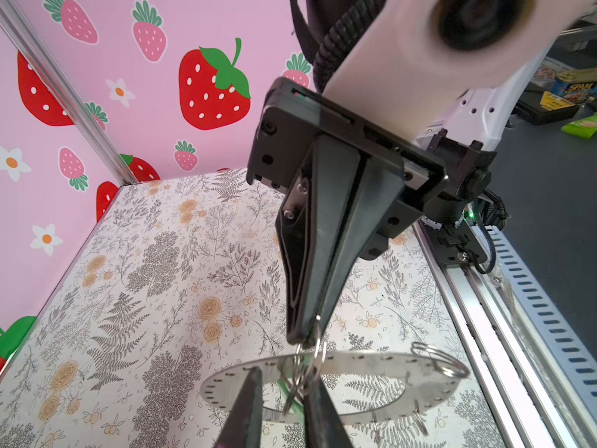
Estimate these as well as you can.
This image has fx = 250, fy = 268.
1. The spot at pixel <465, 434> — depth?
The spot at pixel <465, 434> appears at a camera distance of 0.279m.
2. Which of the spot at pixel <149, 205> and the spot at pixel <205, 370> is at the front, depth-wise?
Between the spot at pixel <149, 205> and the spot at pixel <205, 370>, the one closer to the camera is the spot at pixel <205, 370>.
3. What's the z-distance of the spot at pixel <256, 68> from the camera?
Measured from the camera, the spot at pixel <256, 68> is 0.575m away.
